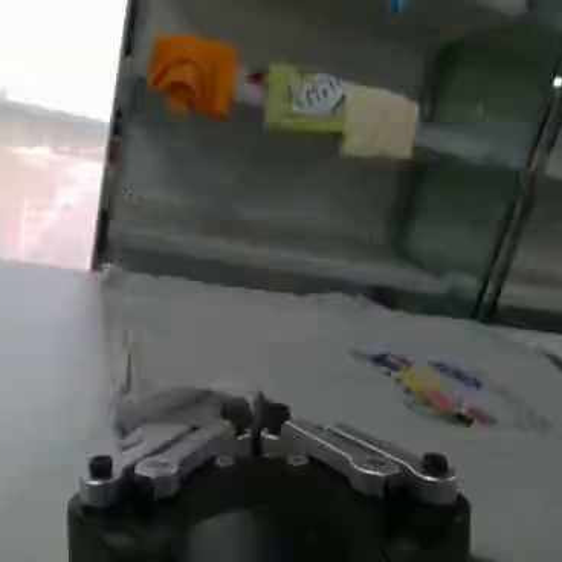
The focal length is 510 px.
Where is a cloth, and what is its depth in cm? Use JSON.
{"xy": [194, 61], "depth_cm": 104.6}
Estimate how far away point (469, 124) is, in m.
1.37
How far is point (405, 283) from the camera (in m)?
1.32
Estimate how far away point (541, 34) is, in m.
1.20
